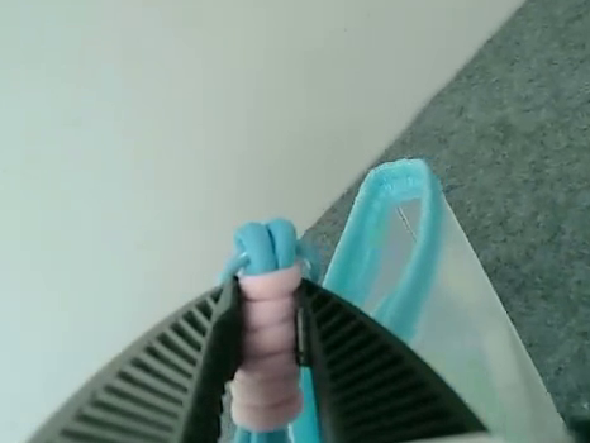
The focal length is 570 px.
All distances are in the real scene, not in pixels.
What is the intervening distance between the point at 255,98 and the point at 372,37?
0.127 metres

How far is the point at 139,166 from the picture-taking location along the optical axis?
470 mm

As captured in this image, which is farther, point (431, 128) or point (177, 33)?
point (431, 128)

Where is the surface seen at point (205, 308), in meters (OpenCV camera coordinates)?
(-0.018, 0.018, 0.117)

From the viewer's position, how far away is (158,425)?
3.28 inches

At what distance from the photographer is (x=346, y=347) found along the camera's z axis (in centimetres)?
10.5

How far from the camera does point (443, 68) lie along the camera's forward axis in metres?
0.572

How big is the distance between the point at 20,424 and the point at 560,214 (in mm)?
494

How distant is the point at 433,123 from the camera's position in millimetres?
538

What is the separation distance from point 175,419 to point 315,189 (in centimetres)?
48.3

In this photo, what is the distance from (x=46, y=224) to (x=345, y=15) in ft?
1.003

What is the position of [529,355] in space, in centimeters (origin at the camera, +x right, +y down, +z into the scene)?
(15.7, 8.9, 38.5)

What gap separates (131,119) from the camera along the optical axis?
0.450m

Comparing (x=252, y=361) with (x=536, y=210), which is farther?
(x=536, y=210)

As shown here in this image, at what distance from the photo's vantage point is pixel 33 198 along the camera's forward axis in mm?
441

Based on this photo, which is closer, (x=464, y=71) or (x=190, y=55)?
(x=190, y=55)

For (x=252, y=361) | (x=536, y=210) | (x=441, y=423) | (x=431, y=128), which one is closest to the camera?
(x=441, y=423)

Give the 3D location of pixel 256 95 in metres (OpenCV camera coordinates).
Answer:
(-0.033, -0.109, 0.491)

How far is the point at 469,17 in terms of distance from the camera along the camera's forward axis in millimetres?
561

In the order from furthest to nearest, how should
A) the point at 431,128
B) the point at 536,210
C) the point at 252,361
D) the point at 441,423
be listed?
the point at 431,128 > the point at 536,210 > the point at 252,361 > the point at 441,423

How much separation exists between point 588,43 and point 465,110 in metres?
0.115

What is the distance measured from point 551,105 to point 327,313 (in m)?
0.432

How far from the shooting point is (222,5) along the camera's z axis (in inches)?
17.46
